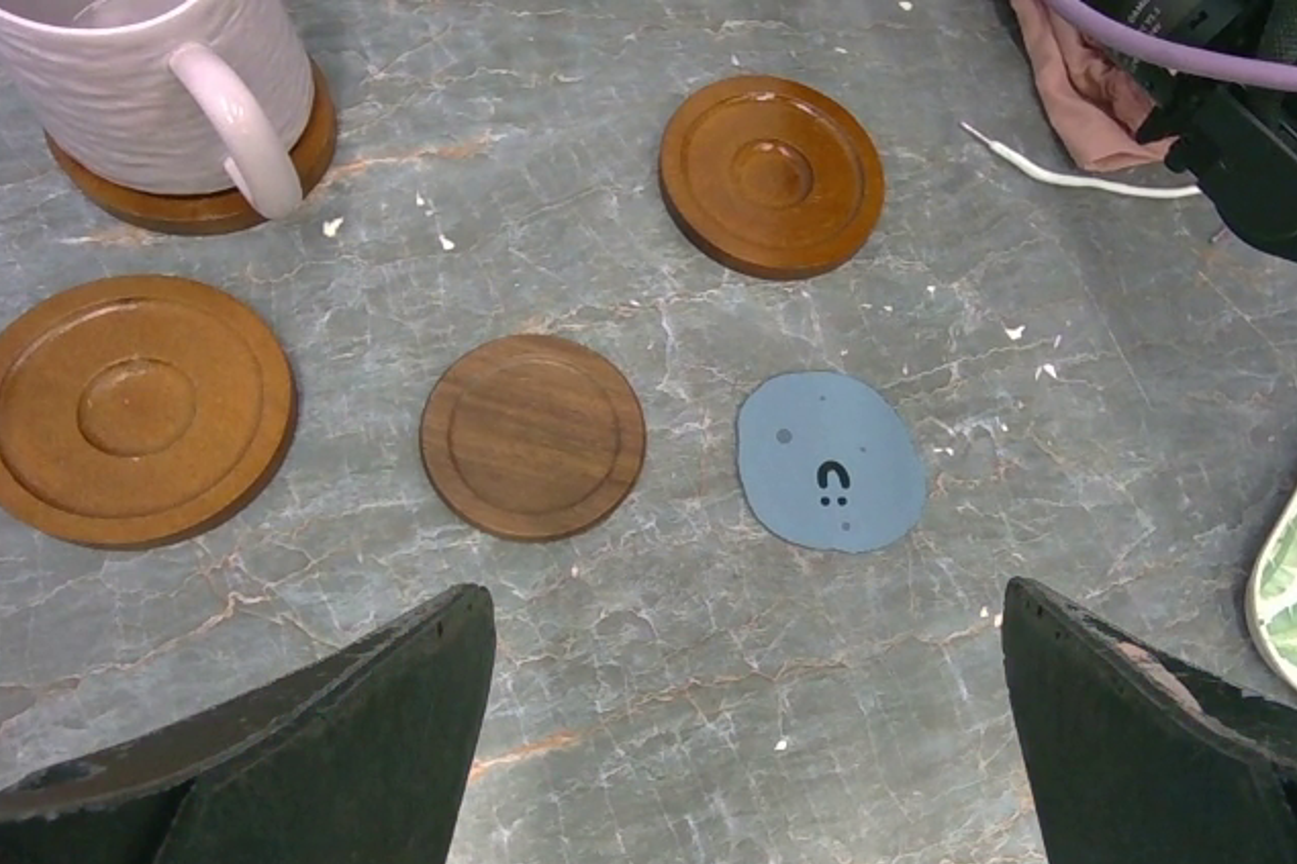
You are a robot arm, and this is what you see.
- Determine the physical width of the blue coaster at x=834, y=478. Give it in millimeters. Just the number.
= 82
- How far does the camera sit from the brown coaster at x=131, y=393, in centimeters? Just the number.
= 33.2
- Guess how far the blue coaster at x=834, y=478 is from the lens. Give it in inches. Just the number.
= 15.1
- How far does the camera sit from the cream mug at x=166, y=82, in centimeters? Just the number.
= 30.0
